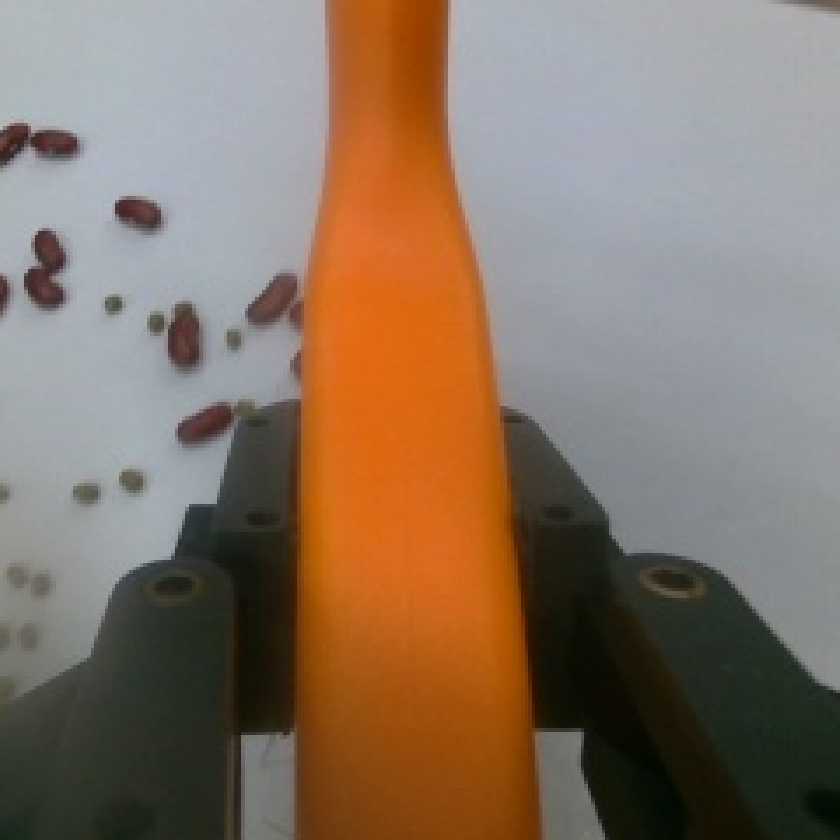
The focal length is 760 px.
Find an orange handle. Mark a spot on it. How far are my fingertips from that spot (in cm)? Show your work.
Where the fingertips would meet: pixel (373, 463), depth ≈ 11.2 cm
Orange handle: pixel (411, 656), depth ≈ 7.2 cm
Forward = object depth − fingertip depth = 7.2 − 11.2 = -4.0 cm
Right of the fingertips ≈ 0.0 cm
Down from the fingertips ≈ 1.6 cm
Distance = √(forward² + right² + down²) = √((-4.0)² + 0.0² + 1.6²) = 4.3 cm
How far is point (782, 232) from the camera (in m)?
0.195
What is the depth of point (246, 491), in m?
0.086
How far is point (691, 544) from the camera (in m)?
0.159
